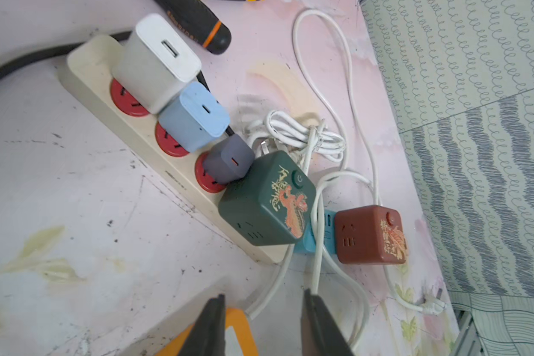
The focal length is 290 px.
> How far do I shift left or right to line up with the white charger block (inches)? Round it. Leave out the unit. Positive means right.
-3
> Is the fingertip distance to the dark green cube adapter shorter than 6.9 inches?
yes
> vertical offset of the white charger block from the tool axis in the gripper's frame (inches)? Round it. Leave out the unit. Positive means down.
-2
> Is the gripper lined up with the small grey charger at (229,158) to within 1 inch?
no
> From the wrist cam's point of view, where is the pale blue charger at (194,119) relative to the gripper's aim, horizontally and vertically (inches)? Round it. Leave out the unit. Positive means right and down.
-2, 0
